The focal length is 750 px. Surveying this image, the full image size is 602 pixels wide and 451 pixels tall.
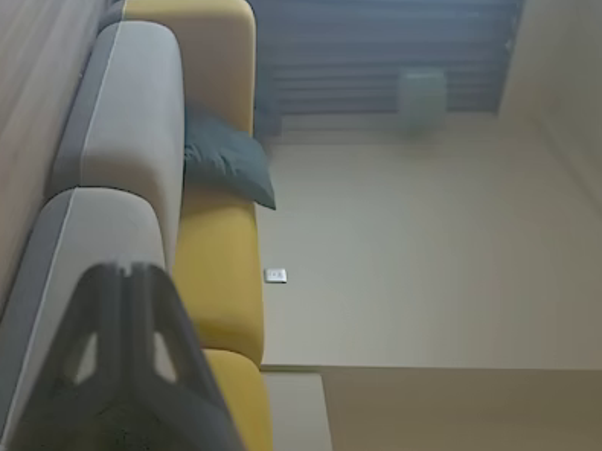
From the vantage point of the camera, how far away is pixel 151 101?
2389 mm

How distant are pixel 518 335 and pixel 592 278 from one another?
0.541m

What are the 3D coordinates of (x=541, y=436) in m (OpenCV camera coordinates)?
(0.899, 0.811, 3.134)

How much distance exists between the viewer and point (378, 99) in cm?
425.7

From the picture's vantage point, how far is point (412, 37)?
4.079m

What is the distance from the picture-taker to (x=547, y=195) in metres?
3.853

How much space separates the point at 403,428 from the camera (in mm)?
3063

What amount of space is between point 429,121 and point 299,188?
85.2 cm

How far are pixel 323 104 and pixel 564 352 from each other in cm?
188.6

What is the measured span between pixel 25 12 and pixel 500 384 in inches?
84.89

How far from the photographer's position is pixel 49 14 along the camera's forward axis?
6.970 feet

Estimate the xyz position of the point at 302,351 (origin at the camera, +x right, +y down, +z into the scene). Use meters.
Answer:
(-0.008, 0.467, 2.847)

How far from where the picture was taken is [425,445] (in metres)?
3.030

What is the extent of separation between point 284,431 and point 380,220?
131.1cm

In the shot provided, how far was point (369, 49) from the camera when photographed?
4105 mm

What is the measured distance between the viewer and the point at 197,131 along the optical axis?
3.017 metres

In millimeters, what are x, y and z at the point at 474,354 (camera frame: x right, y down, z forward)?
(617, 473, 2955)

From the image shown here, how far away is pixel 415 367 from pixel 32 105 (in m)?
1.691
